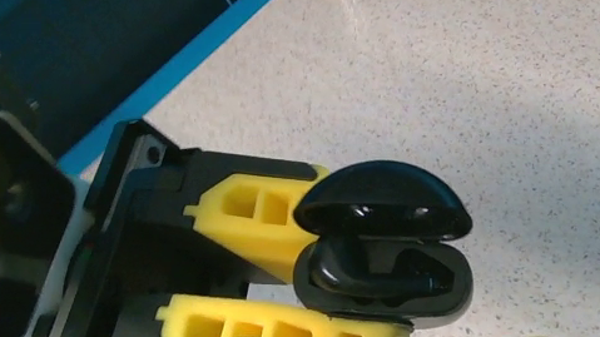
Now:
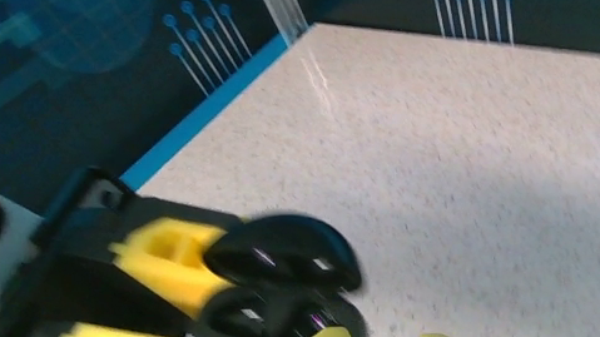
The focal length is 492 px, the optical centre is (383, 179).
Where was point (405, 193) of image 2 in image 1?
[438, 124]
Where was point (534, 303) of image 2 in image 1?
[566, 250]
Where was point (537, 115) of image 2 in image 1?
[586, 50]
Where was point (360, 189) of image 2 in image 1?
[390, 117]
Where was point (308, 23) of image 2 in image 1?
out of view
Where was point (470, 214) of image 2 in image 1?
[506, 152]
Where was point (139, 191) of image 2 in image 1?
[161, 103]
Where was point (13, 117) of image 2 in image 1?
[29, 17]
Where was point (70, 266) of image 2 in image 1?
moved
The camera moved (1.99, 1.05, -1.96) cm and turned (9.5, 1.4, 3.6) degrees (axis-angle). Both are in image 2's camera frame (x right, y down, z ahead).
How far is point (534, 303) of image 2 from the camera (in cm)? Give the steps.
Same point in image 1: (566, 250)
Lens distortion: small
Corrected for the turn = (566, 250) rotated by (-9.5, -1.4, -3.6) degrees = (566, 323)
Disparity in x = 566 - 534 = 32 px
Pixels from centre = 566 - 383 = 183 px
Depth = (focal length · move right - pixels from centre · move ahead) / disparity = (492 · 1.99 - 183 · (-1.96)) / 32 = (979.08 - (-358.68)) / 32 = 1337.76 / 32 = 41.8 cm
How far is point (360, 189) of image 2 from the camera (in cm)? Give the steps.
Same point in image 1: (390, 117)
Lens distortion: small
Corrected for the turn = (390, 117) rotated by (-9.5, -1.4, -3.6) degrees = (377, 199)
Disparity in x = 377 - 360 = 17 px
Pixels from centre = 377 - 383 = -6 px
Depth = (focal length · move right - pixels from centre · move ahead) / disparity = (492 · 1.99 - (-6) · (-1.96)) / 17 = (979.08 - 11.76) / 17 = 967.32 / 17 = 56.9 cm
